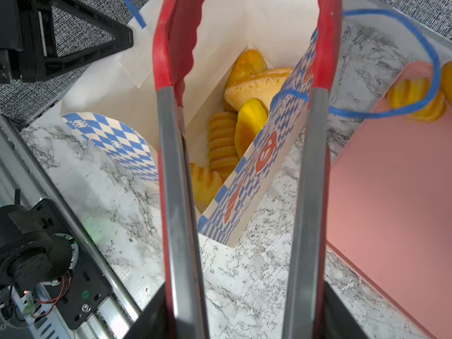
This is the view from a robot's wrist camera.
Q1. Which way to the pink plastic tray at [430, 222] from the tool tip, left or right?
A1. Right

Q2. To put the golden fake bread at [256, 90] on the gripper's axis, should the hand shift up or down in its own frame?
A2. Down

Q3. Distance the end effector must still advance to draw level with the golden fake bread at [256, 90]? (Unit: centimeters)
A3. 34.9 centimeters

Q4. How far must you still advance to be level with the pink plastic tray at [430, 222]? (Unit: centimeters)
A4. 26.3 centimeters

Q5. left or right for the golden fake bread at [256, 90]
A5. Right

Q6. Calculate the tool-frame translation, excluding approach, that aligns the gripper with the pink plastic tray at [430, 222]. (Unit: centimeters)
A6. Right by 29.1 centimeters, down by 21.2 centimeters

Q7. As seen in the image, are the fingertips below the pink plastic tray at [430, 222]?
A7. Yes

